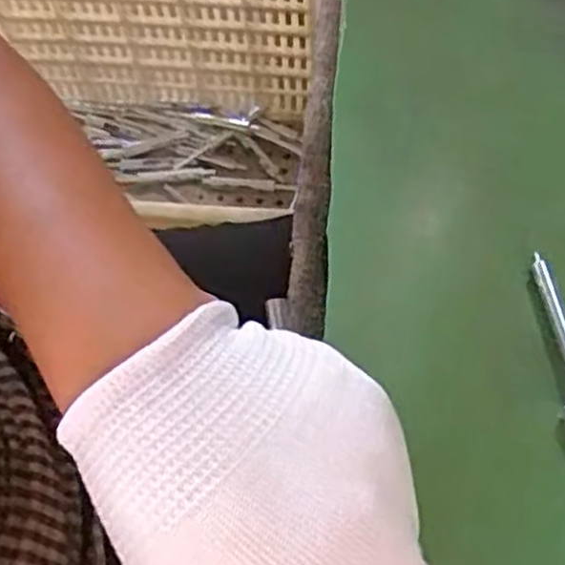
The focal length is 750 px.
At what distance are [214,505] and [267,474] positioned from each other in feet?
0.05

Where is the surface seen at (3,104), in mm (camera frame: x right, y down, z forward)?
(-112, -72, 298)

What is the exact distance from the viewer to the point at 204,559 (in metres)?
0.20

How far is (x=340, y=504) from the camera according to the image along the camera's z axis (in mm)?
200

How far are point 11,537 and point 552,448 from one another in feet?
0.78

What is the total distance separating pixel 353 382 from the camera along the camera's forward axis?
226 mm

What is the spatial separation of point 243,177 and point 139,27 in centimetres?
23.8

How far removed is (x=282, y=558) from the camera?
0.635 feet

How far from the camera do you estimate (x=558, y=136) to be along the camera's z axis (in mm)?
346

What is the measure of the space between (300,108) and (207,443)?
2.910 feet

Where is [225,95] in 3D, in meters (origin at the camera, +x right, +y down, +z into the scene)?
(-0.079, -0.264, 1.030)

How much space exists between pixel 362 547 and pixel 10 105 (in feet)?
0.70

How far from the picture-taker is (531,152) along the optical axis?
344 millimetres

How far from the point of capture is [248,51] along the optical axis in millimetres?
948

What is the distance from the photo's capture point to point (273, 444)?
20.4cm

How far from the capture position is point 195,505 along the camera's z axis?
0.647 feet

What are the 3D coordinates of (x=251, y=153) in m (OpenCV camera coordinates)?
(-0.042, -0.179, 1.014)

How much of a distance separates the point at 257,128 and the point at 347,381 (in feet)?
2.67
